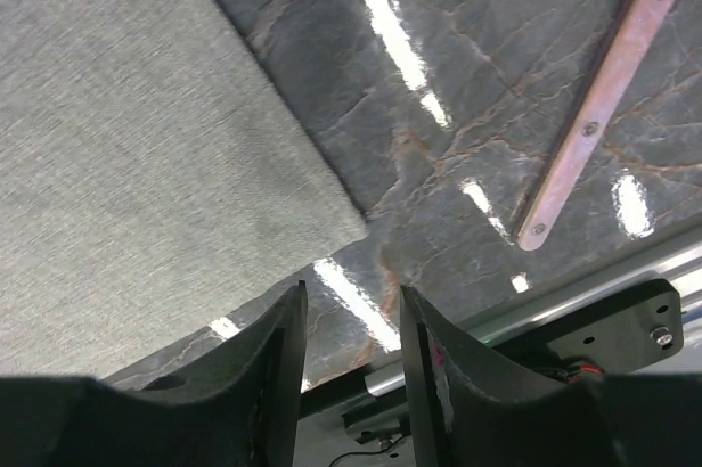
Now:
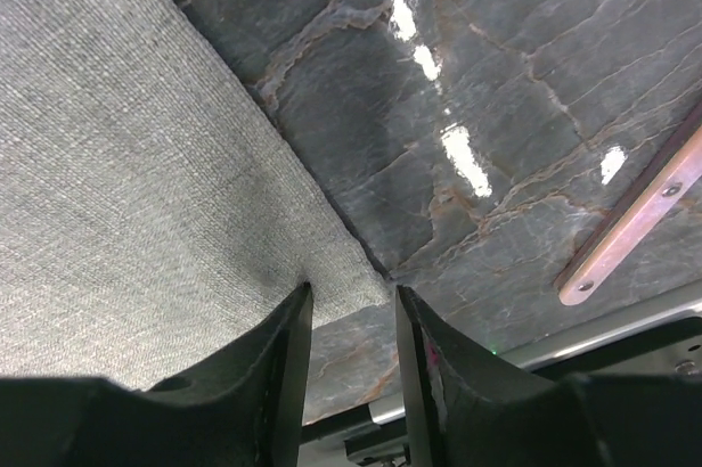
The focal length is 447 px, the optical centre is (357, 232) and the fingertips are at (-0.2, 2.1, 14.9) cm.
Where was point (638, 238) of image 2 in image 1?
[574, 177]
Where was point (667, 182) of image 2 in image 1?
[584, 122]
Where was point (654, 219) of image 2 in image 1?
[583, 158]
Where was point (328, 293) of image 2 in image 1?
[314, 231]
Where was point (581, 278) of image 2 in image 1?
[533, 220]
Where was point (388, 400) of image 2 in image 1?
[382, 372]
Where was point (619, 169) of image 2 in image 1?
[546, 115]
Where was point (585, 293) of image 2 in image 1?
[540, 237]
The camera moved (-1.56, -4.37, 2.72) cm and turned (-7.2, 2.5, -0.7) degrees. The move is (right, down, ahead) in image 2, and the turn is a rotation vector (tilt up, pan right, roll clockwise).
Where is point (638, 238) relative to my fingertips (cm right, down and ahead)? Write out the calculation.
Same point in image 1: (574, 177)
Lens distortion: small
Corrected for the turn = (574, 177) rotated by (7.2, -2.5, 0.7) degrees = (556, 123)
Parallax in y = 123 - 238 = -115 px
Pixels from centre = 123 - 232 = -109 px
Depth = (focal length * move down - pixels from centre * move ahead) / parallax = (447 * (-4.37) - (-109) * 2.72) / (-115) = (-1953.39 - (-296.48)) / (-115) = -1656.91 / (-115) = 14.4 cm
Right of the camera = (x - centre x) * depth / focal length = (638 - 357) * 14.4 / 447 = 9.1 cm
Down from the camera = (y - centre y) * depth / focal length = (238 - 232) * 14.4 / 447 = 0.2 cm
Offset = (right, down, depth) - fingertips = (9.1, 0.2, 14.4) - (-0.2, 2.1, 14.9) = (9.3, -1.9, -0.5) cm
Would the fingertips close on that exact spot? no
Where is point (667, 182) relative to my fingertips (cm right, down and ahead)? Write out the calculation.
Same point in image 1: (584, 122)
Lens distortion: small
Corrected for the turn = (584, 122) rotated by (7.2, -2.5, 0.7) degrees = (570, 66)
Parallax in y = 66 - 182 = -116 px
Pixels from centre = 66 - 232 = -166 px
Depth = (focal length * move down - pixels from centre * move ahead) / parallax = (447 * (-4.37) - (-166) * 2.72) / (-116) = (-1953.39 - (-451.52)) / (-116) = -1501.87 / (-116) = 12.9 cm
Right of the camera = (x - centre x) * depth / focal length = (667 - 357) * 12.9 / 447 = 8.9 cm
Down from the camera = (y - centre y) * depth / focal length = (182 - 232) * 12.9 / 447 = -1.4 cm
Offset = (right, down, depth) - fingertips = (8.9, -1.4, 12.9) - (-0.2, 2.1, 14.9) = (9.1, -3.5, -2.0) cm
Would the fingertips close on that exact spot? no
